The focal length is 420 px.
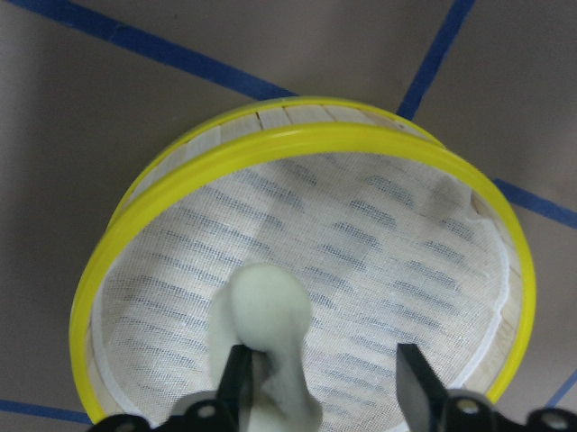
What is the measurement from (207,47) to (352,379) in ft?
0.668

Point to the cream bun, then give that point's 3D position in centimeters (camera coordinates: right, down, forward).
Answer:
(269, 310), at (-0.8, 3.5, 15.1)

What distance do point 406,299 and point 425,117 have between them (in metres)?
0.100

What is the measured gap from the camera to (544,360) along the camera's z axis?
0.318 m

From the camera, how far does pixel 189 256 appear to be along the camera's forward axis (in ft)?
0.668

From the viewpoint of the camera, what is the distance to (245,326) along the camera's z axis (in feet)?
0.492

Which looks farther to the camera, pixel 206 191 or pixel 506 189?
pixel 506 189

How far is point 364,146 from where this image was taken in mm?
154

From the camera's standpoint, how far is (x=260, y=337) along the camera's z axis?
0.150 m

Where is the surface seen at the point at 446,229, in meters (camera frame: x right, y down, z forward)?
(0.079, 0.007, 0.213)

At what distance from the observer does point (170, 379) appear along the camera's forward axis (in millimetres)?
227

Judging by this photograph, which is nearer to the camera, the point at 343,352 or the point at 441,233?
the point at 441,233

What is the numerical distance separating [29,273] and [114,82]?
4.53 inches

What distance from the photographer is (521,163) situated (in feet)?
0.788

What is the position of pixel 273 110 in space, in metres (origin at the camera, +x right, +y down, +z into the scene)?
(-0.008, -0.047, 0.185)

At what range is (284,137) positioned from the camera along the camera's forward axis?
0.487ft

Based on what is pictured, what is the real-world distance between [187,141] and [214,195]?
1.07 inches

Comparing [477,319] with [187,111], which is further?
[477,319]
